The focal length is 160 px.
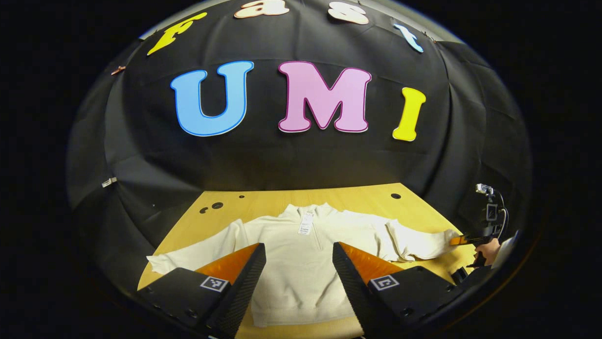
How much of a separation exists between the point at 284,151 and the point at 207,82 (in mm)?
437

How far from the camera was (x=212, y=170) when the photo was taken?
62.0 centimetres

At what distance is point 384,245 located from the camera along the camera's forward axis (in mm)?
334

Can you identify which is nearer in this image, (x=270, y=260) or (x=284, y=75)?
(x=270, y=260)

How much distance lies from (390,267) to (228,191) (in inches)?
29.85

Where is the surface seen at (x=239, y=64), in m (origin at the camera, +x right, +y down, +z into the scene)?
(-0.205, -0.413, 0.394)

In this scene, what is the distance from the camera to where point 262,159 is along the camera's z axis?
617mm

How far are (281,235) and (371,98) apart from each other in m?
0.64

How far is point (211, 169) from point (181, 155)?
0.549 feet

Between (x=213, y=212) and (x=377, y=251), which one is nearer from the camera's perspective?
(x=377, y=251)

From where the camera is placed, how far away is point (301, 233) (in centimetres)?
44.4

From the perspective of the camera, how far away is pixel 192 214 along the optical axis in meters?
0.52

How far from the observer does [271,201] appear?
633mm

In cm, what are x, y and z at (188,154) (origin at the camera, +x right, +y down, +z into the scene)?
(-48.5, -8.3, 55.0)

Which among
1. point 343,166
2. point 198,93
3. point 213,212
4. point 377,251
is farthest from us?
point 343,166

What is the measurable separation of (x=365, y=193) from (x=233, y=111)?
2.188 ft

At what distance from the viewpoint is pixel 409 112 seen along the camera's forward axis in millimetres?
539

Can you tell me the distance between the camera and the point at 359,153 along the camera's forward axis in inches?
25.02

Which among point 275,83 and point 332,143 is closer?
point 275,83

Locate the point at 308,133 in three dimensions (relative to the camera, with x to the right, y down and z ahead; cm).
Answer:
(2.8, -15.1, 57.1)

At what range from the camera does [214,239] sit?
1.316 feet

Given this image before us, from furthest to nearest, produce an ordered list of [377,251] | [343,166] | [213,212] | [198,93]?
[343,166] > [213,212] > [198,93] > [377,251]

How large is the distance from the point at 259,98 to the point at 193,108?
10.14 inches
